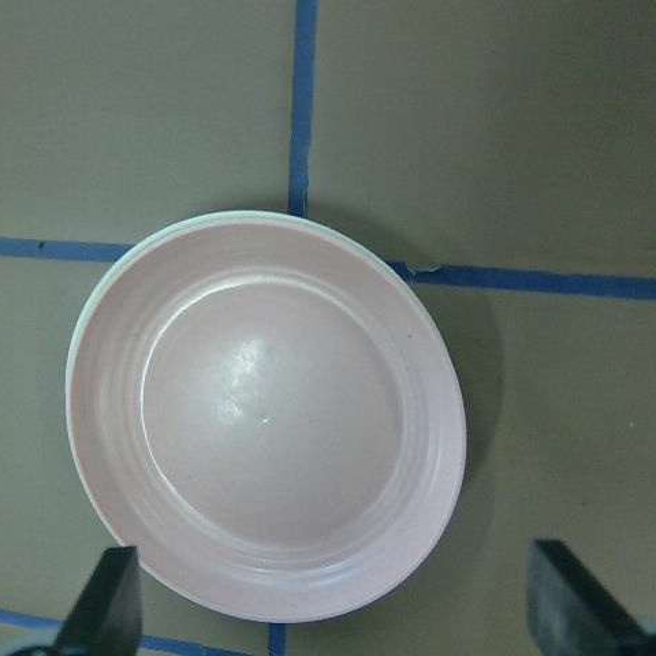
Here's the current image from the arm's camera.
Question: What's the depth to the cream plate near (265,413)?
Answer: about 336 mm

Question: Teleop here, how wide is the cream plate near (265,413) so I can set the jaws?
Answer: about 201 mm

